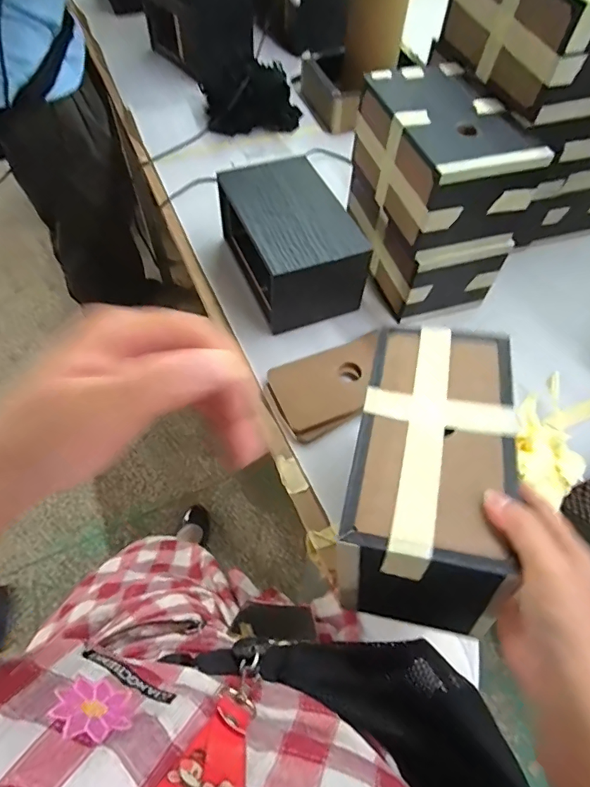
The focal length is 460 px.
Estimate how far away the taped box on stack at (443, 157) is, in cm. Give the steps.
Opposite edges: (355, 145), (547, 145)
True size ≈ 23.7 cm
Size in pixels = 547 - 355 = 192 px
Distance = focal length × true size / size in pixels = 460 × 23.7 / 192 = 56.8 cm
